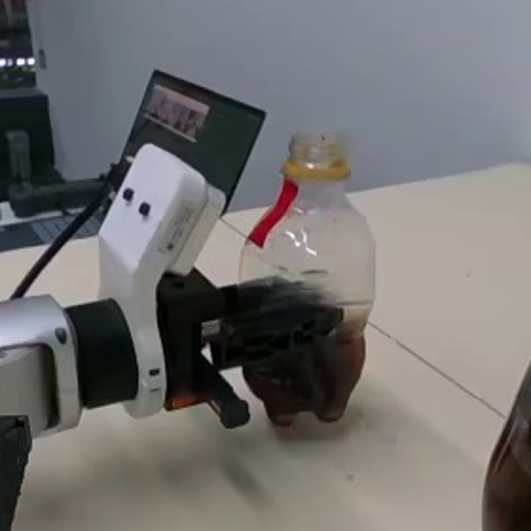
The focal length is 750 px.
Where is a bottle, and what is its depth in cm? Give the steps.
Position in the image: (313, 243)
Opposite edges: (241, 279), (374, 279)
Span in pixels = 374 − 241 = 133 px
True span ≈ 6.6 cm
Depth = focal length × true span ÷ span in pixels = 750 × 6.6 ÷ 133 = 37.2 cm
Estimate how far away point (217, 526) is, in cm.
34.9
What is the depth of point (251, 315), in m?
0.35
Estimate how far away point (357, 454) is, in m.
0.39
